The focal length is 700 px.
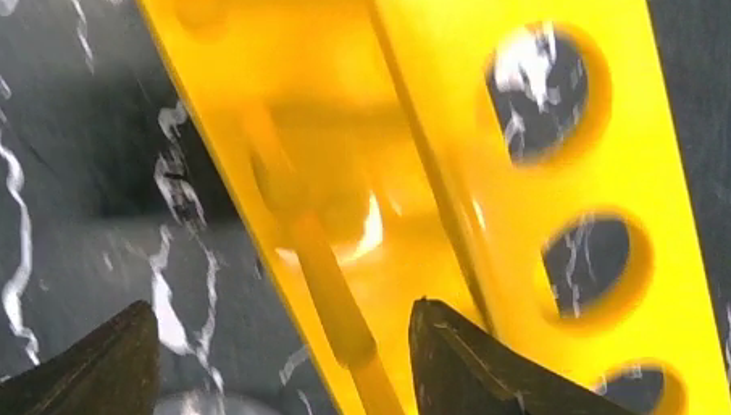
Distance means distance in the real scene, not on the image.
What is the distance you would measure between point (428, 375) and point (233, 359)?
10.2cm

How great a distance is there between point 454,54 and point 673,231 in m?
0.050

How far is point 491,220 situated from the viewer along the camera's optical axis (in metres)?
0.114

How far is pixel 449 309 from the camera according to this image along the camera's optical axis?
5.28 inches

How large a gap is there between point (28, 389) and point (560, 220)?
8.5 cm

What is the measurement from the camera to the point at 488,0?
10.2 cm

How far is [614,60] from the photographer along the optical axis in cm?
10.9

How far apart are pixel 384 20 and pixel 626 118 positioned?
0.136ft

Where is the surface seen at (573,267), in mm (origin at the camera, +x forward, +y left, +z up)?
(231, -66, -19)

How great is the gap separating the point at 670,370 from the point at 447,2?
8.0 centimetres

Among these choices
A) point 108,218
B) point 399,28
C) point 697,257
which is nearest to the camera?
point 399,28

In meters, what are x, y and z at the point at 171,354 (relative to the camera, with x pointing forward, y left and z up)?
(0.209, 0.060, -0.045)

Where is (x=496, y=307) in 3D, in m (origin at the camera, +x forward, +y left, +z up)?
(0.120, -0.022, -0.017)

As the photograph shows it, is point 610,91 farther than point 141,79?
No

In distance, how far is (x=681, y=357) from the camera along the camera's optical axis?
0.131 metres

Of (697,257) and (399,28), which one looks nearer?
(399,28)

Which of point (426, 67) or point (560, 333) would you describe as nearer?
point (426, 67)

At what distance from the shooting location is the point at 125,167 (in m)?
0.188

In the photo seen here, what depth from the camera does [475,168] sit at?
0.111 metres

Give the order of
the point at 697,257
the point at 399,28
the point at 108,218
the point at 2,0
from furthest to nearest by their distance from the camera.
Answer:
the point at 108,218 > the point at 2,0 > the point at 697,257 > the point at 399,28

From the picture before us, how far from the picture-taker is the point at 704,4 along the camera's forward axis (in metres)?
0.212

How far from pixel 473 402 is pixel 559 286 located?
0.467 feet

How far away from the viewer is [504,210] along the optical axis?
114mm
